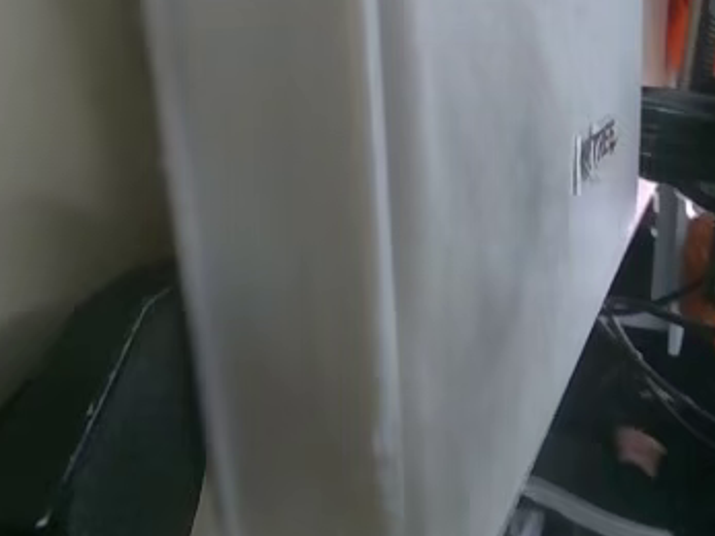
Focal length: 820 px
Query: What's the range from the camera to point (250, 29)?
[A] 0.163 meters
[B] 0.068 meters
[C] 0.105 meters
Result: [B]
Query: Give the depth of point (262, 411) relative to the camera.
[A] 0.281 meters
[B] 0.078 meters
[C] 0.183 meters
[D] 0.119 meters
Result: [B]
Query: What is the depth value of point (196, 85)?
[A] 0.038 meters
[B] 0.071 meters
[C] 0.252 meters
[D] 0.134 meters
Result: [B]
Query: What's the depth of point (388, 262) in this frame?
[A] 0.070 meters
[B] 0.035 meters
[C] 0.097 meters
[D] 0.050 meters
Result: [A]
